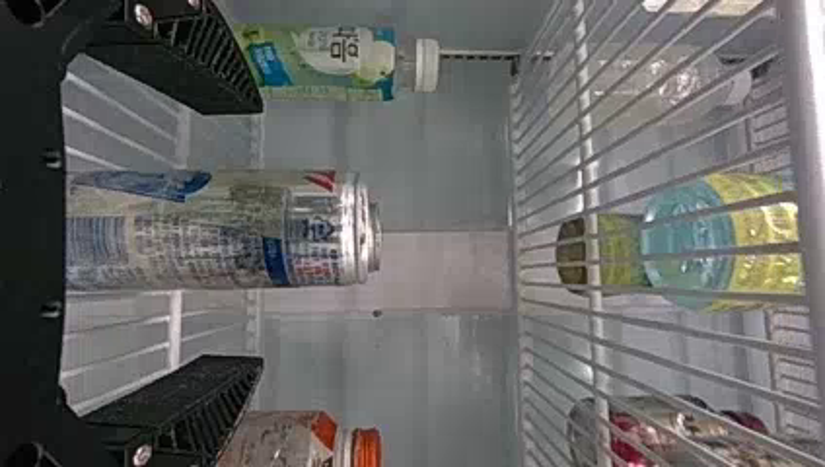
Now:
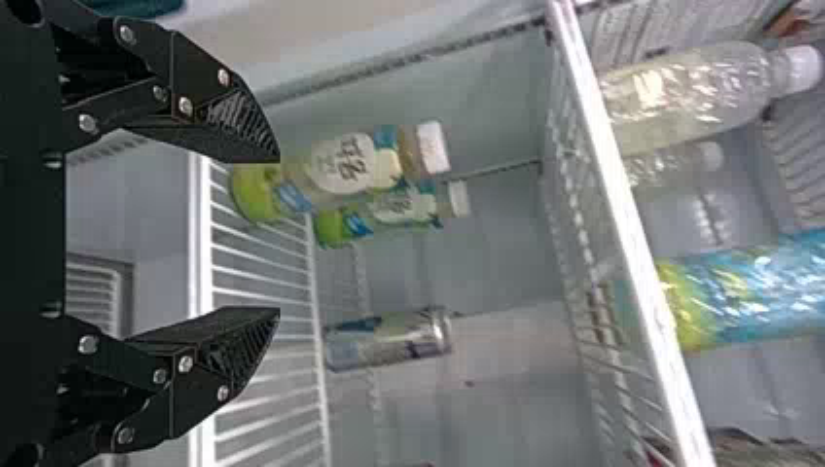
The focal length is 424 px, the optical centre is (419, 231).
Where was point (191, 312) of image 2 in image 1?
out of view
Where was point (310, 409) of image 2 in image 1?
[155, 324]
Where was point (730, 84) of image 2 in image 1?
out of view
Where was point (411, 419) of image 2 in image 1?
[296, 348]
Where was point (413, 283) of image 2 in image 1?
hidden
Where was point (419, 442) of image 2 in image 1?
[302, 377]
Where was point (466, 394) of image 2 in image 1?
[371, 324]
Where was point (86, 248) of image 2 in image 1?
out of view
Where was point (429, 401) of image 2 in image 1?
[323, 329]
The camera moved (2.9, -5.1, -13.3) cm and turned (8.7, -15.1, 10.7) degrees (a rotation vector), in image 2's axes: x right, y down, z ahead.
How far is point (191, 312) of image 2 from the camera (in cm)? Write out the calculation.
Same point in image 1: out of view, so can't triangulate
Estimated depth ≈ 29.4 cm
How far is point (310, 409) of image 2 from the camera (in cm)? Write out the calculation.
Same point in image 1: (155, 324)
Lens distortion: small
With the camera's turn undone = (155, 324) rotated by (-8.7, 15.1, -10.7) degrees = (307, 415)
Disparity in y = 415 − 409 = 6 px, too small to triangulate
Estimated depth ≈ 41.1 cm
